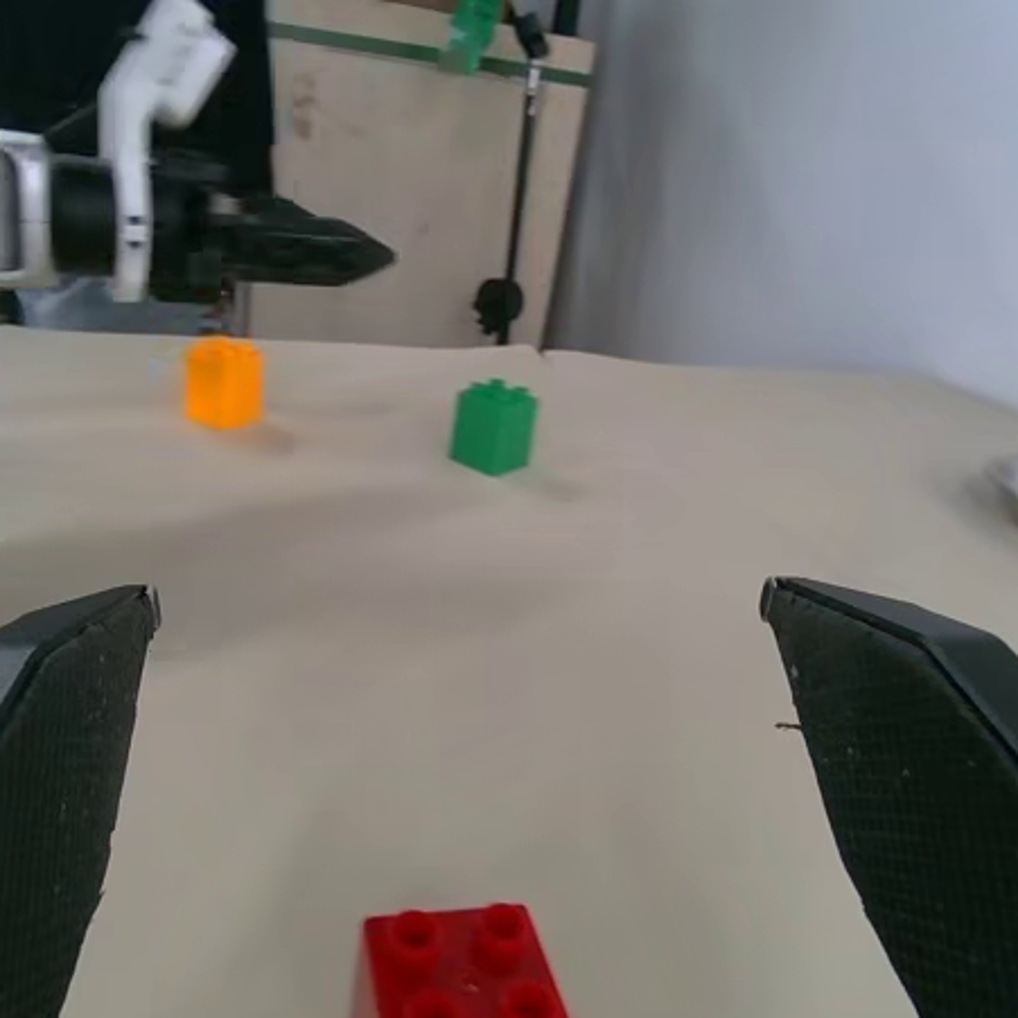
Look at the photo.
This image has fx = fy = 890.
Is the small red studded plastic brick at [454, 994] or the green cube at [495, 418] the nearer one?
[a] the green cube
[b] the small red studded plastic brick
[b]
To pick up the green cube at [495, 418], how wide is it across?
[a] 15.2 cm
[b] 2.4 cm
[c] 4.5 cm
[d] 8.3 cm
[c]
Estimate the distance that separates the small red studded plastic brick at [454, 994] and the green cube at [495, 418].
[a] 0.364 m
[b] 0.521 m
[a]
